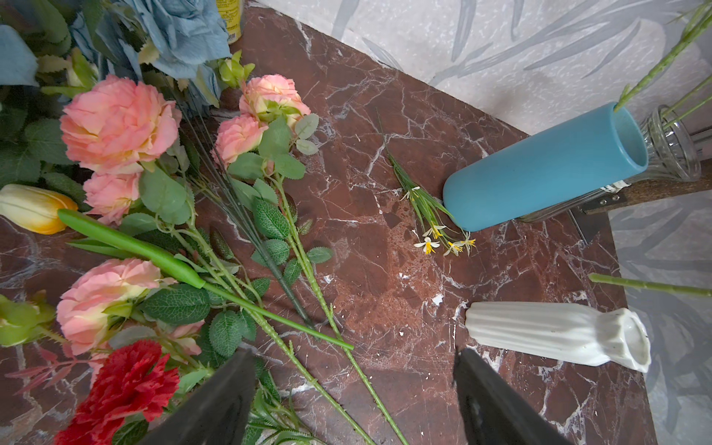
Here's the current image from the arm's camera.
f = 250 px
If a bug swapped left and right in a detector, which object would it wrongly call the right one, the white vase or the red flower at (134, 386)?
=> The red flower
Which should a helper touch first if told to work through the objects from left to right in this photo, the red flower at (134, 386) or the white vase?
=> The red flower
